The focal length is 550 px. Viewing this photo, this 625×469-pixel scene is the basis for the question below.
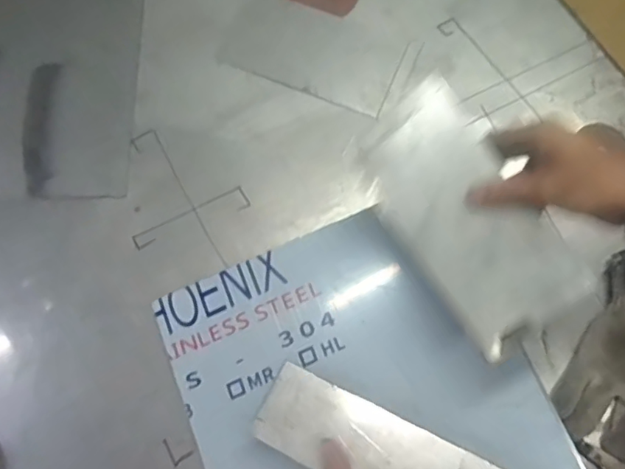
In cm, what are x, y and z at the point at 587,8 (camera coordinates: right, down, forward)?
(31.8, -25.9, 60.5)

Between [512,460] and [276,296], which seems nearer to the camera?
[512,460]

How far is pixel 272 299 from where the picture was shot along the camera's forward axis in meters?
0.560

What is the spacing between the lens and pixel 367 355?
1.717ft

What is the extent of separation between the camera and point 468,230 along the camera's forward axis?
0.439 metres

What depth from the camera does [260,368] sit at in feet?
1.772

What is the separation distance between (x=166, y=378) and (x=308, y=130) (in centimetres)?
30.0

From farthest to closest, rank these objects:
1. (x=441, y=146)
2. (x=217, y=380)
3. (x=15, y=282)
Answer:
(x=15, y=282), (x=217, y=380), (x=441, y=146)

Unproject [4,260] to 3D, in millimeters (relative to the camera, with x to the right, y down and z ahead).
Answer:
(-315, 29, 617)

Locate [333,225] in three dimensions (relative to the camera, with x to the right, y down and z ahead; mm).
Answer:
(25, -9, 572)

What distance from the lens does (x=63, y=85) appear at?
66.6 centimetres

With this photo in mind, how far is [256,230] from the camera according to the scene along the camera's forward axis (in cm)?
59.8

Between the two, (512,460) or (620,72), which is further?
(620,72)

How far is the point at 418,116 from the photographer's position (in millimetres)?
452

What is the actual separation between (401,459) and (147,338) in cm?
27.9

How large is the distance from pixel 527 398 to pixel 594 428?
7.8 cm

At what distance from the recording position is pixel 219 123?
0.634m

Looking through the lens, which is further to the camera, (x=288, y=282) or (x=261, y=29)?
(x=261, y=29)

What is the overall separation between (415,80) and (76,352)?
18.20 inches

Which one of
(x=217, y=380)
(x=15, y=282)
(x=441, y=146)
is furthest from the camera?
(x=15, y=282)

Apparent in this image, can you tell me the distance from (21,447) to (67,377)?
7.6 cm

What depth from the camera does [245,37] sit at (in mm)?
649

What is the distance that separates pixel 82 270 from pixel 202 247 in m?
0.124
